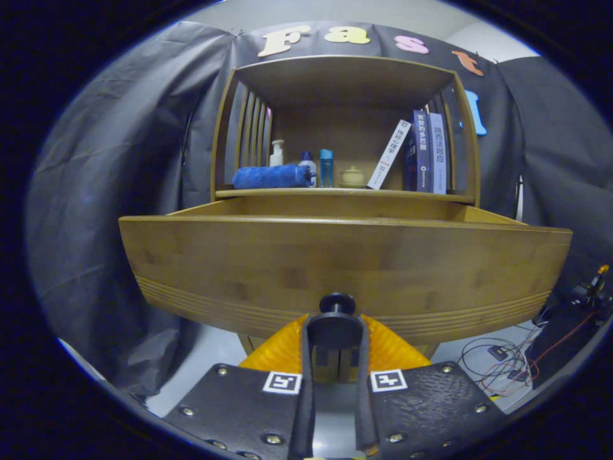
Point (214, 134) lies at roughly 378 mm from the camera.
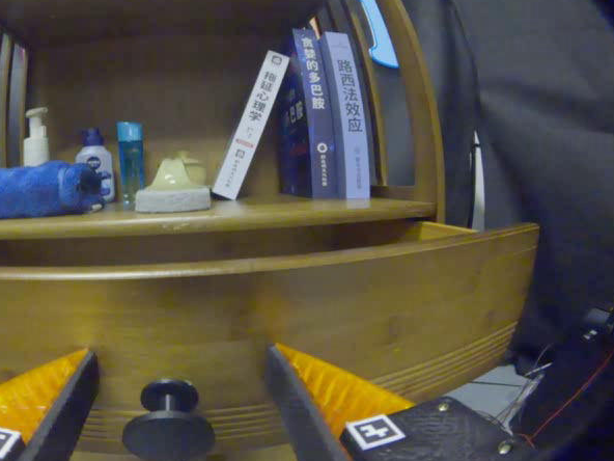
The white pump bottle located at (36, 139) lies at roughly 391 mm from the camera.
